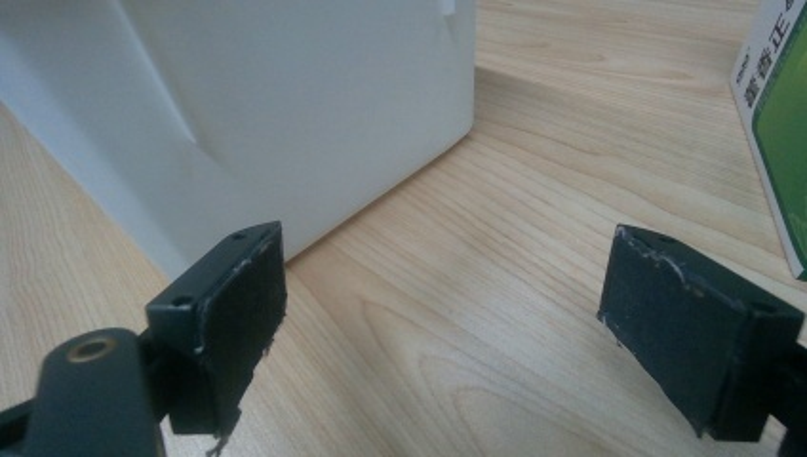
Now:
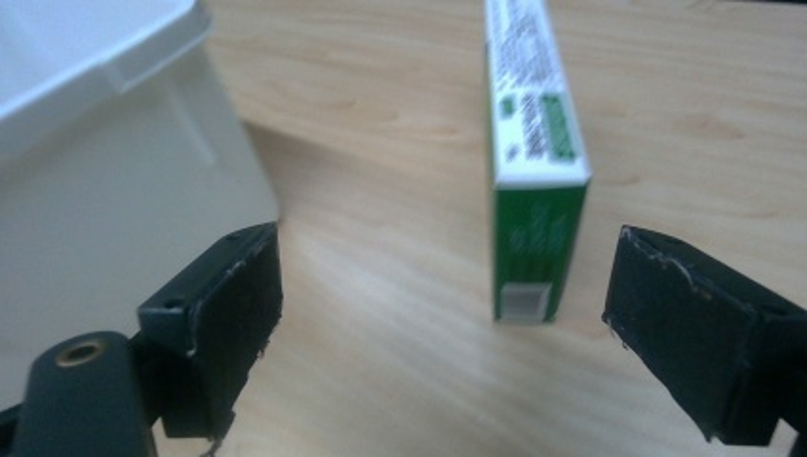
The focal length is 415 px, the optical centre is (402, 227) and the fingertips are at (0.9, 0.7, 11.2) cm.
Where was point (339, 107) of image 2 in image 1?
[531, 47]
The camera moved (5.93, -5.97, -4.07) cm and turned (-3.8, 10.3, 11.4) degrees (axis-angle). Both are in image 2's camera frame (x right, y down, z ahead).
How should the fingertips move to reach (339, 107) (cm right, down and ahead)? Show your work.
In image 1: (531, 47)
Lens distortion: small
With the camera's turn undone = (531, 47) rotated by (3.8, -10.3, -11.4) degrees = (416, 5)
Disparity in y = 5 − 107 = -102 px
Pixels from centre = 5 − 227 = -222 px
Depth = (focal length × move down − pixels from centre × move ahead) / disparity = (415 × (-5.97) − (-222) × (-4.07)) / (-102) = (-2477.55 − 903.54) / (-102) = -3381.09 / (-102) = 33.1 cm
Right of the camera = (x − centre x) × depth / focal length = (339 − 402) × 33.1 / 415 = -5.0 cm
Down from the camera = (y − centre y) × depth / focal length = (107 − 227) × 33.1 / 415 = -9.6 cm
From the fingertips = (right, down, depth) − fingertips = (-5.0, -9.6, 33.1) − (0.9, 0.7, 11.2) = (-5.9, -10.3, 21.9) cm
Between the fingers? no
